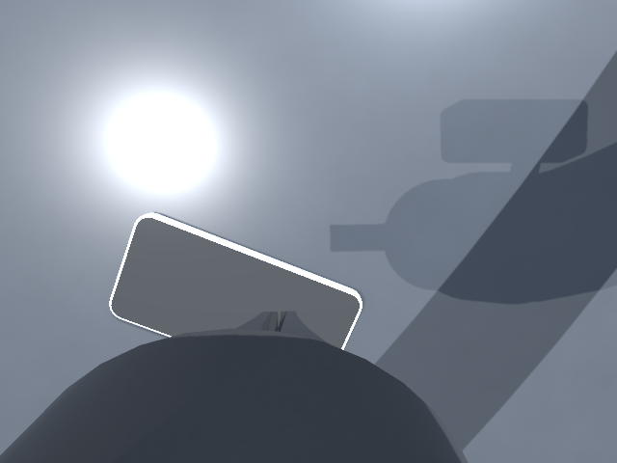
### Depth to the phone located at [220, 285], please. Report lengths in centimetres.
28.0cm

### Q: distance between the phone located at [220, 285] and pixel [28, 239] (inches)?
5.1in

